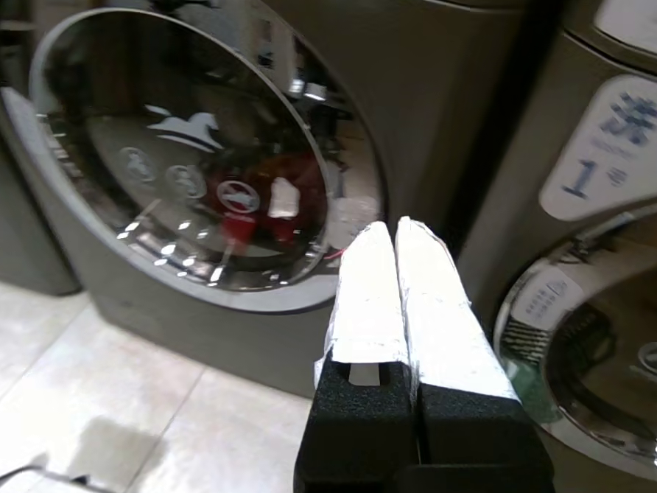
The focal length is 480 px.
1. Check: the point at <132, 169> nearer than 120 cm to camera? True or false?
True
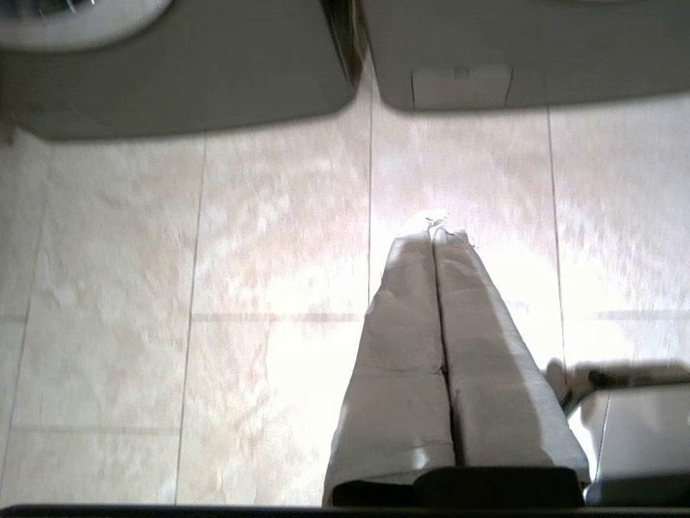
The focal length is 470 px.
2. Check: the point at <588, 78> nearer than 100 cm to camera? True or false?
True
